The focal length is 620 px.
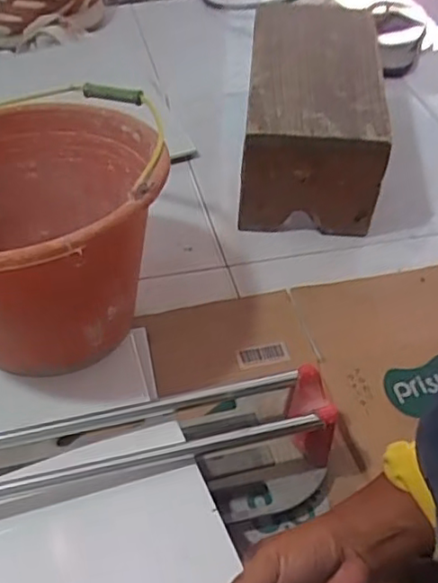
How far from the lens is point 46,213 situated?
75.0 centimetres

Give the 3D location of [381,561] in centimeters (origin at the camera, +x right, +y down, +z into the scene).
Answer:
(12.5, 20.9, 47.9)

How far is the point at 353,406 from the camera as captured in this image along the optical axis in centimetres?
66.0

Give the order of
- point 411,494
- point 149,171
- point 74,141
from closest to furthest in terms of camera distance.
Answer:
point 411,494
point 149,171
point 74,141

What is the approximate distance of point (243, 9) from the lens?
52.64 inches

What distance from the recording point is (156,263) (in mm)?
808

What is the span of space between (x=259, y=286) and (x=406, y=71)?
0.556 metres

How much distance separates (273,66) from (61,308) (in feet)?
1.541

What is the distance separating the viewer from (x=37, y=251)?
49.5 cm

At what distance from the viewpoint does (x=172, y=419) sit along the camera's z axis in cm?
57.0

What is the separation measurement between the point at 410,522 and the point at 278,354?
27.1 centimetres

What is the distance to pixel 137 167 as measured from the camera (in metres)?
0.681

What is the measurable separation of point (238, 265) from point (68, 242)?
356 mm

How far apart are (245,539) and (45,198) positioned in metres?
0.451

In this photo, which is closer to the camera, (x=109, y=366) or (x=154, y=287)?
(x=109, y=366)

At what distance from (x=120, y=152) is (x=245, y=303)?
0.743 feet

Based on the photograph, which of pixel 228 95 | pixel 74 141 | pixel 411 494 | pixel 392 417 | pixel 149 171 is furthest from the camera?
pixel 228 95

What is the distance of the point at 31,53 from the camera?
3.981ft

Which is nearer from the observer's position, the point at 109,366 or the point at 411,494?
the point at 411,494

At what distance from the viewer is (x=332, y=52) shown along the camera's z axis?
34.84 inches

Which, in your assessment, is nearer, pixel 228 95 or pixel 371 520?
pixel 371 520

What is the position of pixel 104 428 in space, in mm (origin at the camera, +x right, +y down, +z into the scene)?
(-105, 126, 558)

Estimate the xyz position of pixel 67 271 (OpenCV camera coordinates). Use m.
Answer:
(-0.131, -0.017, 0.533)
